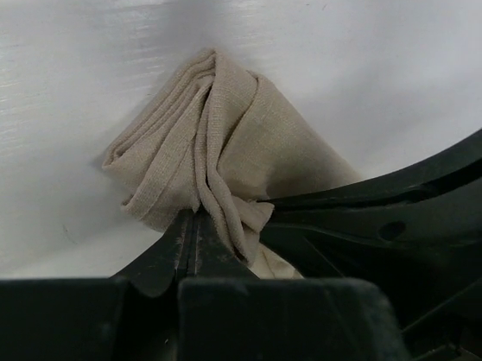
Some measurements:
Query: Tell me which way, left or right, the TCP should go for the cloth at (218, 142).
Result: Right.
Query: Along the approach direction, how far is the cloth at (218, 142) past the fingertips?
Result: Approx. 0.7 in.
